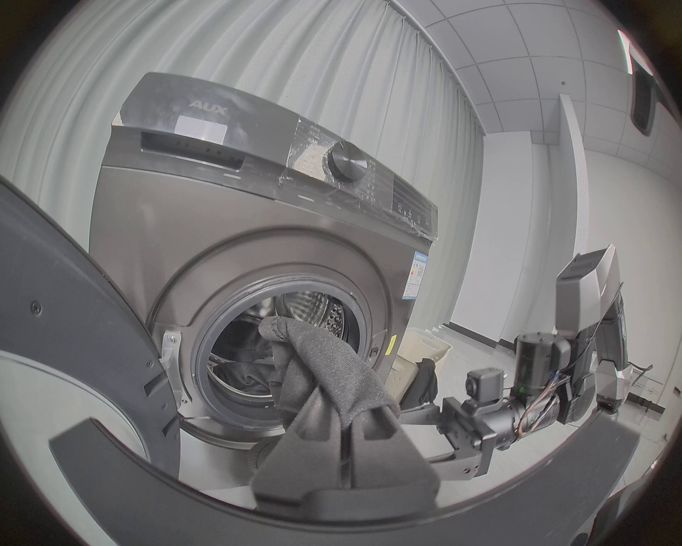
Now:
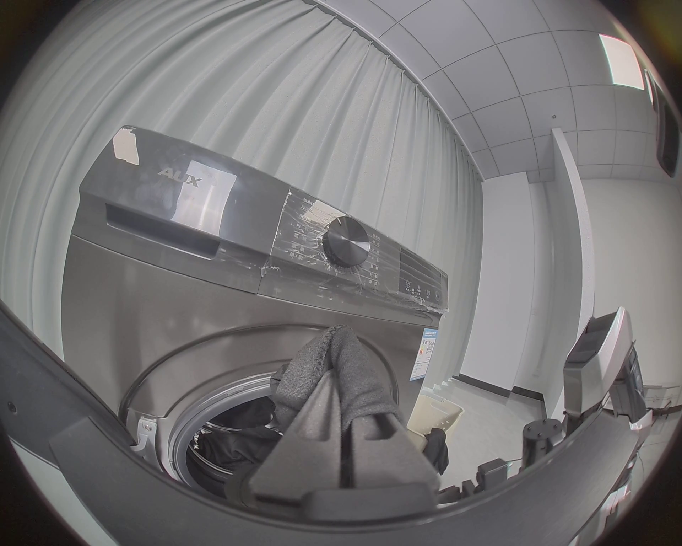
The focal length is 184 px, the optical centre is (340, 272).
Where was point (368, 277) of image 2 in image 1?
[366, 193]
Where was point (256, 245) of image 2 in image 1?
[274, 158]
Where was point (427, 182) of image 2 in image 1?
[426, 129]
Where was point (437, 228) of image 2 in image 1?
[434, 175]
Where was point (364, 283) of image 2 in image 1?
[362, 198]
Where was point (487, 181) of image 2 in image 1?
[489, 135]
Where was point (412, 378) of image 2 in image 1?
[405, 297]
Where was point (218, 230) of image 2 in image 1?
[242, 145]
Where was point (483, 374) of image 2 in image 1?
[472, 323]
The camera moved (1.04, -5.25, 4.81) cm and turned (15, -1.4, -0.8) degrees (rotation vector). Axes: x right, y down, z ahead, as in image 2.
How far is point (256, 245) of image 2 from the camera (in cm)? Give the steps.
Match in image 1: (274, 158)
Lens distortion: too large to triangulate
Estimated depth ≈ 16.2 cm
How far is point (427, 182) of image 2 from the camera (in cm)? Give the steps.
Match in image 1: (426, 129)
Lens distortion: too large to triangulate
Estimated depth ≈ 128.2 cm
